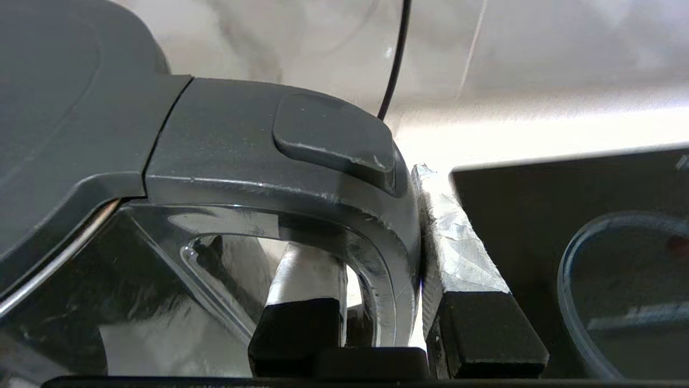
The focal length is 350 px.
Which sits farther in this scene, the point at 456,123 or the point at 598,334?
the point at 456,123

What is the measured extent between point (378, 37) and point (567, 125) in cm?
26.4

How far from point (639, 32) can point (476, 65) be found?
162 mm

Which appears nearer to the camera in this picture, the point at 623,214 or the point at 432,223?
the point at 432,223

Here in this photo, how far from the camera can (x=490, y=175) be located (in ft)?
1.290

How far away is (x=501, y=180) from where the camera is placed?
0.389 m

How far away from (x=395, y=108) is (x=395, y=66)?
10.9 cm

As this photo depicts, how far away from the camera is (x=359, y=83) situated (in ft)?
1.221

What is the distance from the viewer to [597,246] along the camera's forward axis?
34.0 centimetres

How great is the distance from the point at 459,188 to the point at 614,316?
0.179 m

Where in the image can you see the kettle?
[81,107]

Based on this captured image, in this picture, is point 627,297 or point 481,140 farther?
point 481,140

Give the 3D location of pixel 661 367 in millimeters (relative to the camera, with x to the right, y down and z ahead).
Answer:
(260, 136, 282)

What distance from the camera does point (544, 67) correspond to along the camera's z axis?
374 millimetres

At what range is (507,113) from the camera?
413 mm

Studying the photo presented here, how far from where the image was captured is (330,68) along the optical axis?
1.163 feet

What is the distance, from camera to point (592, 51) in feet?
1.188

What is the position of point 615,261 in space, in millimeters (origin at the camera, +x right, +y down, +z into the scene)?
(262, 58, 331)
